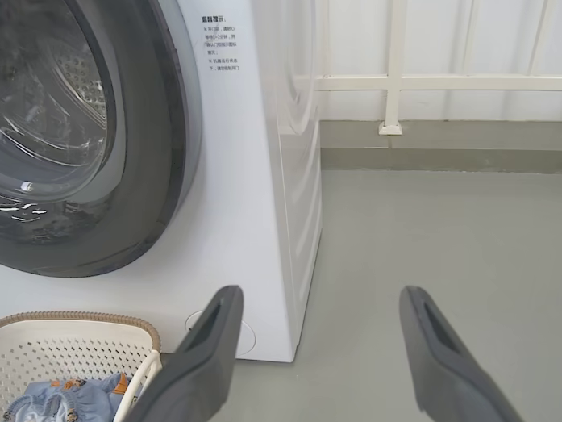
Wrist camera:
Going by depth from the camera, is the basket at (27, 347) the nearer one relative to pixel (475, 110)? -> Yes.
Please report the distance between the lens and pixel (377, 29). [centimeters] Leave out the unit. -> 107.0
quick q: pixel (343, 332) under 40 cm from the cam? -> No.
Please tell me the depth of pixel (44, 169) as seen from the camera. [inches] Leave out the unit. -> 20.0
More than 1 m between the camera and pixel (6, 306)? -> No.
